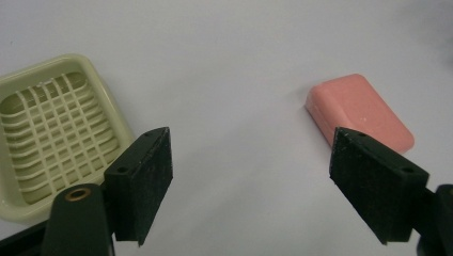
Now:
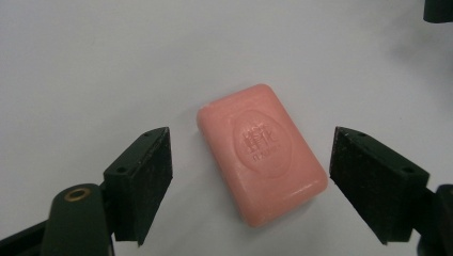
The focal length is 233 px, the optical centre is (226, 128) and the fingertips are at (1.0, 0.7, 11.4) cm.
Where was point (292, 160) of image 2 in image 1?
[385, 124]
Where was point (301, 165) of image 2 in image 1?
[393, 128]
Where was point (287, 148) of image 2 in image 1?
[381, 116]
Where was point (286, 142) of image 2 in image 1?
[380, 112]
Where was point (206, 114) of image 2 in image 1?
[321, 89]
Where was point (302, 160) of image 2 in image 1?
[393, 125]
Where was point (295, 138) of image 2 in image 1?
[386, 110]
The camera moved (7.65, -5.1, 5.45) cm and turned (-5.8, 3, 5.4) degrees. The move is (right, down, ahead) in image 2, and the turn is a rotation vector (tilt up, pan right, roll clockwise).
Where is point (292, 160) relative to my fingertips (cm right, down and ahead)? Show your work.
Same point in image 1: (385, 124)
Lens distortion: small
With the camera's turn undone = (385, 124) rotated by (5.8, -3, -5.4) degrees = (367, 87)
Parallax in x = 367 - 292 = 75 px
Pixels from centre = 367 - 226 = 141 px
Depth = (focal length * move right - pixels from centre * move ahead) / parallax = (233 * 7.65 - 141 * 5.45) / 75 = (1782.45 - 768.45) / 75 = 1014 / 75 = 13.5 cm
Right of the camera = (x - centre x) * depth / focal length = (292 - 226) * 13.5 / 233 = 3.8 cm
Down from the camera = (y - centre y) * depth / focal length = (160 - 128) * 13.5 / 233 = 1.9 cm
From the fingertips = (right, down, depth) - fingertips = (3.8, 1.9, 13.5) - (1.0, 0.7, 11.4) = (2.8, 1.2, 2.1) cm
Would closing now pinch that exact spot? no
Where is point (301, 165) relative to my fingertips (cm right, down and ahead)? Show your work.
Same point in image 1: (393, 128)
Lens distortion: small
With the camera's turn undone = (393, 128) rotated by (5.8, -3, -5.4) degrees = (375, 90)
Parallax in y = 90 - 165 = -75 px
Pixels from centre = 90 - 128 = -38 px
Depth = (focal length * move down - pixels from centre * move ahead) / parallax = (233 * (-5.1) - (-38) * 5.45) / (-75) = (-1188.3 - (-207.1)) / (-75) = -981.2 / (-75) = 13.1 cm
Right of the camera = (x - centre x) * depth / focal length = (301 - 226) * 13.1 / 233 = 4.2 cm
Down from the camera = (y - centre y) * depth / focal length = (165 - 128) * 13.1 / 233 = 2.1 cm
From the fingertips = (right, down, depth) - fingertips = (4.2, 2.1, 13.1) - (1.0, 0.7, 11.4) = (3.2, 1.4, 1.7) cm
Would closing now pinch that exact spot? no
